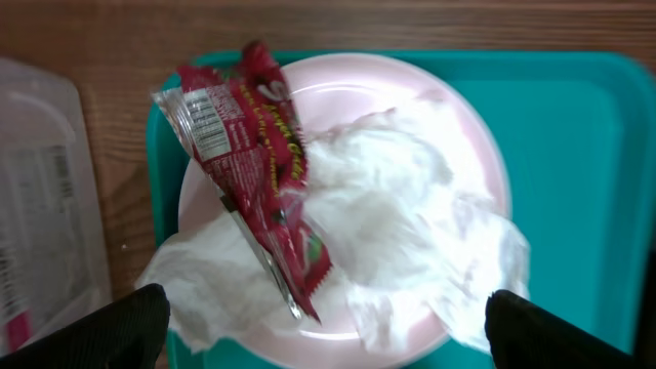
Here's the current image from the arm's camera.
Query: A stop to keep the red wrapper from being shoved away by the gripper should go on which side of the red wrapper, left or right, in the camera's view?
Result: left
Query: From the camera's perspective, if the gripper moves sideways to knock the red wrapper aside, is the gripper side farthest from the red wrapper its right or left?
Result: right
